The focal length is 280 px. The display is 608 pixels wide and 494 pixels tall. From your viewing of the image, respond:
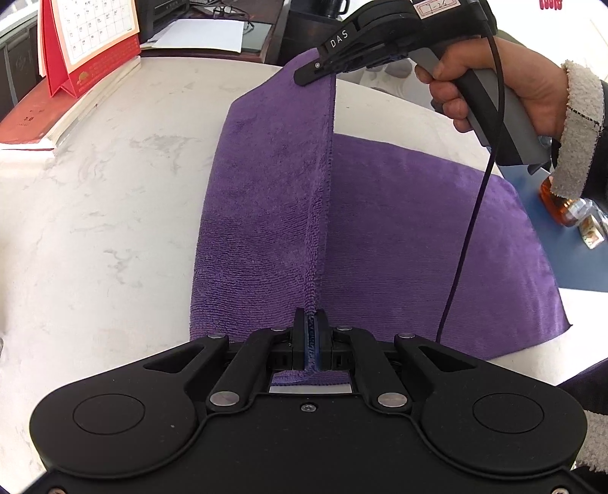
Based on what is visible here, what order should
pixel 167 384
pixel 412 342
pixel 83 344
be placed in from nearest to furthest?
pixel 167 384, pixel 412 342, pixel 83 344

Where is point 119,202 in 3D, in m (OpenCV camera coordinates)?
(-0.187, -0.046, 0.238)

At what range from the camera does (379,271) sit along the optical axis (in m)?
0.264

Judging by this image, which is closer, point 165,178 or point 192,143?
point 165,178

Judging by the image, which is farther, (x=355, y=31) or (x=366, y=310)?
(x=366, y=310)

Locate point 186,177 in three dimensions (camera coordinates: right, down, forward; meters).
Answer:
(-0.126, -0.074, 0.272)

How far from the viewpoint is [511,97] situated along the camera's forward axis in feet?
0.456

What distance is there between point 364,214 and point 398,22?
0.651ft

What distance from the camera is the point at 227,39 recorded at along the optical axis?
0.554 m

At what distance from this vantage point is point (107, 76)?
0.315 metres

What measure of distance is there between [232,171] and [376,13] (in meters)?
0.179

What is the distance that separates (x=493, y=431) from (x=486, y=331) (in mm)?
266

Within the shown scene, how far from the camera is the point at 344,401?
6.0cm

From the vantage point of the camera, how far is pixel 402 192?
0.337 m

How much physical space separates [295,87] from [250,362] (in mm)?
237

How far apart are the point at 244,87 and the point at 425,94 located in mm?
1933

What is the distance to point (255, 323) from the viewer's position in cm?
18.0

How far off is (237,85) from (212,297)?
0.359 metres

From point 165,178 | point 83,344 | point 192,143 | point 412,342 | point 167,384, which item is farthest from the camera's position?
point 192,143

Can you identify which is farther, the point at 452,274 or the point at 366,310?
the point at 452,274

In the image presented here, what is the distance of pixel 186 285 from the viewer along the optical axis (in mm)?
215

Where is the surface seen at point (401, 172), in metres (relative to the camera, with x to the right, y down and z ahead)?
(0.126, -0.103, 0.360)

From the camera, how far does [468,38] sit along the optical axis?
0.132m
